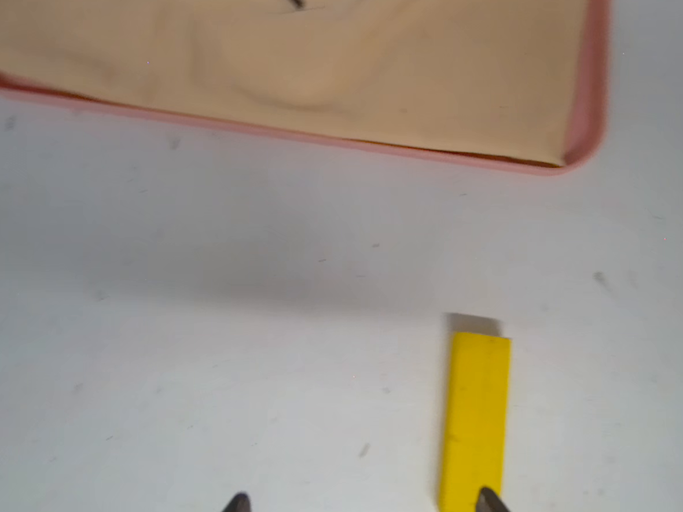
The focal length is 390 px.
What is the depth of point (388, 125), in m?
0.218
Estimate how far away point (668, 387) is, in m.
0.219
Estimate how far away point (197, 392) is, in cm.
21.3
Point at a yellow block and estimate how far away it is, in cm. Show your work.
Pixel: (474, 412)
Edge pixels: (446, 426), (504, 431)
Span in the image = √((504 − 446)² + (431 − 426)²) = 58 px
Physical span ≈ 3.0 cm
Distance from the camera = focal length × physical span / span in the image = 390 × 3.0 / 58 = 20.2 cm
